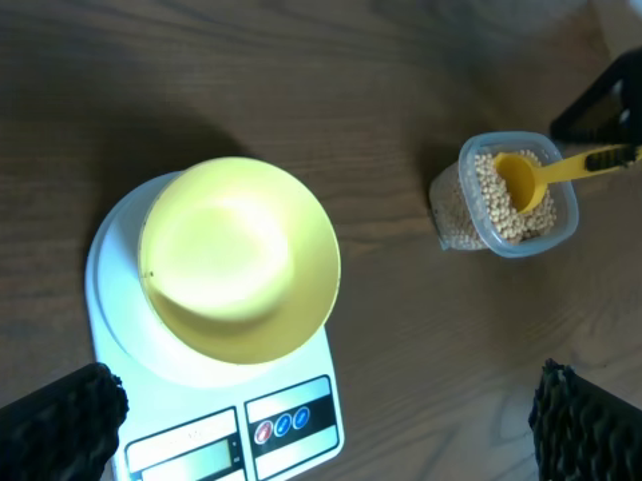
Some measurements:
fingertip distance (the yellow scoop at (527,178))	16 inches
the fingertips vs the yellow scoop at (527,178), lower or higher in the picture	lower
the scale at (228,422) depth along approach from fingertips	5 inches
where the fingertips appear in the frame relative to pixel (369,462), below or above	above
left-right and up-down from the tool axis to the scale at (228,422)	3 inches left and 6 inches down
